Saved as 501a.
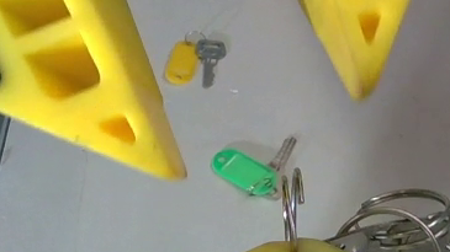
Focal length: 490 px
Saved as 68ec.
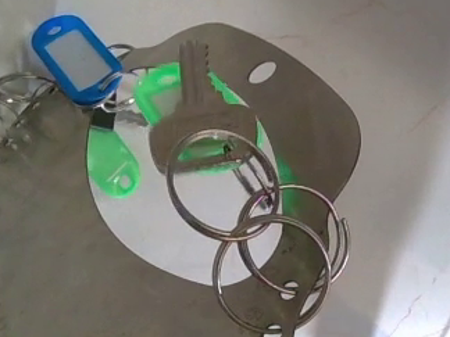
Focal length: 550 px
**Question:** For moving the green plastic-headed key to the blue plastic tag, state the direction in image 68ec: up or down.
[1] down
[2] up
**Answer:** 2

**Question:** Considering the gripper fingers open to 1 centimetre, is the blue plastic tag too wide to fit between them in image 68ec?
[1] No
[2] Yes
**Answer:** 2

